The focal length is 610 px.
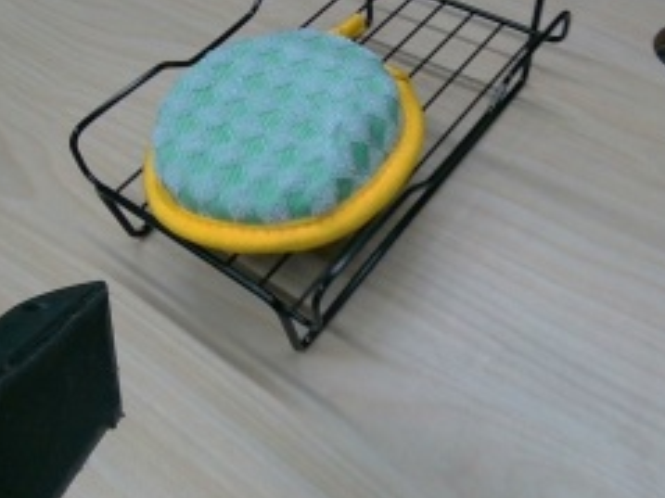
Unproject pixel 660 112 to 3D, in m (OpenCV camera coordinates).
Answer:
(0.169, -0.070, 0.305)

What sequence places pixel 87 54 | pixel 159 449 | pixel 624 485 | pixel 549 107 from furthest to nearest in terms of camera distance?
pixel 87 54 → pixel 549 107 → pixel 159 449 → pixel 624 485

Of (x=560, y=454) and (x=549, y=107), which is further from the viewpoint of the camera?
(x=549, y=107)

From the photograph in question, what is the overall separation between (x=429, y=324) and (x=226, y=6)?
10.61 inches

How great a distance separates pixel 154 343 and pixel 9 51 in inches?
10.34

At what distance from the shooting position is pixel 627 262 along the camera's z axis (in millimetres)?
259

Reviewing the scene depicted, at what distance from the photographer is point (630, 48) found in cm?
33.5

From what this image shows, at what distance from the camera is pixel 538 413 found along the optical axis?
228 mm

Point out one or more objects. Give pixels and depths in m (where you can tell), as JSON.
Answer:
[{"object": "black wire rack", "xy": [324, 296]}, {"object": "round sponge", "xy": [279, 129], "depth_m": 0.241}]

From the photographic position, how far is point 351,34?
1.177 ft

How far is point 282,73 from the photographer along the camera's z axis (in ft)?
0.850

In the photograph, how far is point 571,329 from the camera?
24.5cm

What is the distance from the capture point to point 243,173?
233 millimetres

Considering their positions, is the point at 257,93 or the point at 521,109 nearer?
the point at 257,93

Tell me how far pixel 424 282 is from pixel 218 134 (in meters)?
0.108

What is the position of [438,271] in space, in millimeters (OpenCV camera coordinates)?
(47, 10, 270)

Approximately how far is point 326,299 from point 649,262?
0.466 ft

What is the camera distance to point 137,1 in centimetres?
42.6
